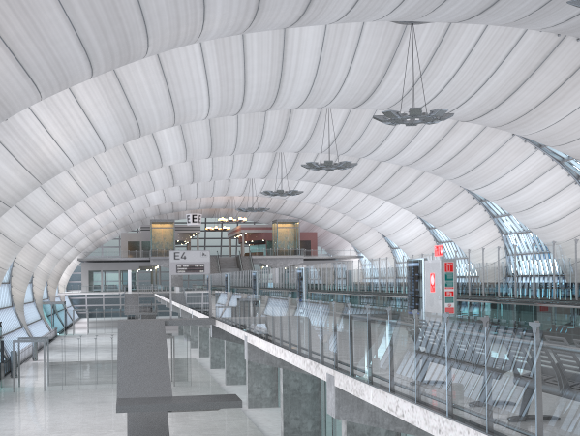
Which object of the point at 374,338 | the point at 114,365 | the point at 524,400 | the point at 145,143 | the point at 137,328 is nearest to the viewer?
the point at 524,400

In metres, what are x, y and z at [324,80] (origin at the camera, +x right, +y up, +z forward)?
(1.92, 7.52, 47.88)

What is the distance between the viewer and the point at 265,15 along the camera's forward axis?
31.8m

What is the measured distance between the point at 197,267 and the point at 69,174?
31.9 m

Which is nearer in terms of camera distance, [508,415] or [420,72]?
[508,415]

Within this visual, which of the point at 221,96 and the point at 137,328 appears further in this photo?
the point at 221,96

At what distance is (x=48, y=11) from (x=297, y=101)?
2540 cm

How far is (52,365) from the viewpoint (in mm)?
50410

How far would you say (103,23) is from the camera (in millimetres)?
27934

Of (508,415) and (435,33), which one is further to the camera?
(435,33)

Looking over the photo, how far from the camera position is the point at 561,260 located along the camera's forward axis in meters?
18.9

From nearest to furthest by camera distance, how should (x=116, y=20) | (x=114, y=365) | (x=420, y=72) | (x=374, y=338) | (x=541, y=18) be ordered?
1. (x=374, y=338)
2. (x=116, y=20)
3. (x=541, y=18)
4. (x=420, y=72)
5. (x=114, y=365)

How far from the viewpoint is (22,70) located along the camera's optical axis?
92.0 feet

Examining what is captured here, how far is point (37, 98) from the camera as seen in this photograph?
30.9 meters

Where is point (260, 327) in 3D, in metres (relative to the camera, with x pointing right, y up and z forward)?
(-0.71, -2.65, 20.73)

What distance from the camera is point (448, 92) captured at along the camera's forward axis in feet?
164

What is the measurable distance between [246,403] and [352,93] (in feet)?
61.2

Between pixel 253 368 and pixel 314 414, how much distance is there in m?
10.1

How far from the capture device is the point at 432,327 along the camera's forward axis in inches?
357

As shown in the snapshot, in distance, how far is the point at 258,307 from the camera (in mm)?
21181

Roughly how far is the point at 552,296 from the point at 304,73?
29501mm

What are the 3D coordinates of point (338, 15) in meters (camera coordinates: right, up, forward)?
(1.86, 7.79, 33.62)

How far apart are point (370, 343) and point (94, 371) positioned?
42.2 meters
